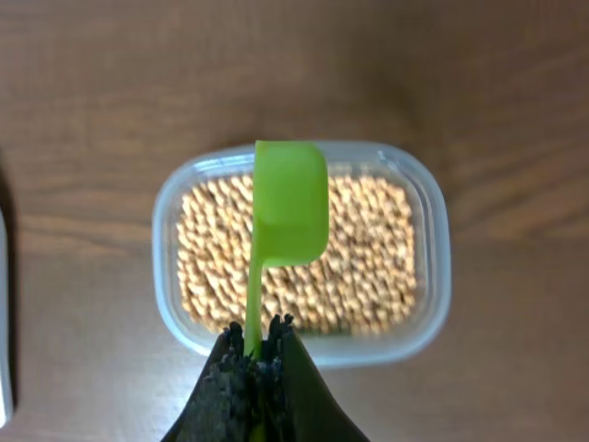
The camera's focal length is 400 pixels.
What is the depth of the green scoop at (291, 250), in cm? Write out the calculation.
Actual size: about 2.0 cm
Opposite edges: (252, 248), (322, 252)
Size in pixels = sqrt((322 - 252)^2 + (252 - 248)^2) = 70 px
Depth = focal length * actual size / size in pixels = 400 * 2.0 / 70 = 11.4 cm
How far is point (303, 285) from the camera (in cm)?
23.8
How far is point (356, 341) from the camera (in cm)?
21.9
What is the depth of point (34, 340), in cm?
32.2
